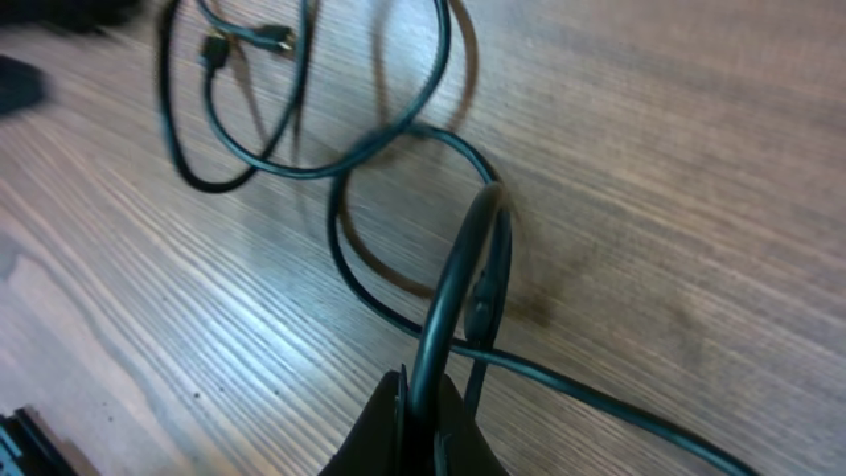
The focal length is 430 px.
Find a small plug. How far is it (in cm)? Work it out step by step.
Location: (216, 44)
Endpoints: (208, 72), (220, 34)
Size in the image = sqrt((220 - 208)^2 + (72 - 34)^2) = 40 px
True size: about 2.4 cm
Distance from the camera = focal length * true size / size in the image = 430 * 2.4 / 40 = 25.8 cm
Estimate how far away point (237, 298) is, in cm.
25.8
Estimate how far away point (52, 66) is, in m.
0.336
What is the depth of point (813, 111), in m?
0.147
